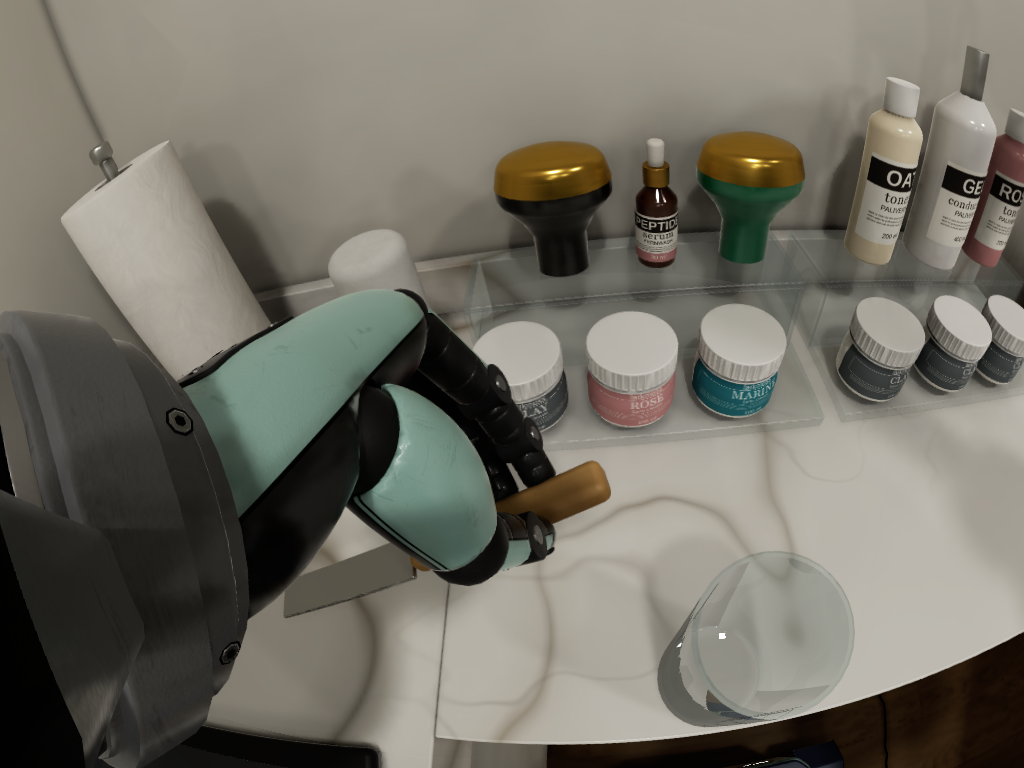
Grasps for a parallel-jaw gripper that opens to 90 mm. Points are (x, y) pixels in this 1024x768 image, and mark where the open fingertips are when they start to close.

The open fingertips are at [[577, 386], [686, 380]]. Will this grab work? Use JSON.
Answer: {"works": true}

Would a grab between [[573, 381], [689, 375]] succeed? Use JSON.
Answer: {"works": true}

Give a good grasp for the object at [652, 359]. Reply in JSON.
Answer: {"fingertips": [[574, 370], [688, 372]]}

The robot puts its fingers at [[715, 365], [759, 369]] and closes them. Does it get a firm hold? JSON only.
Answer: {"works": false, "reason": "too_narrow"}

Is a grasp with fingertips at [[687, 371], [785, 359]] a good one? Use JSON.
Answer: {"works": true}

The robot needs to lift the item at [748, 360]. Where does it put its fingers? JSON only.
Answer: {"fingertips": [[683, 349], [790, 377]]}

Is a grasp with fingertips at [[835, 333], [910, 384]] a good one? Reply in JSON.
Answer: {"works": true}

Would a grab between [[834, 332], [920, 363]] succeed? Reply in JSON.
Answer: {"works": true}

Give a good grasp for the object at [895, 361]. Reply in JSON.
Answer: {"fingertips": [[836, 326], [920, 375]]}

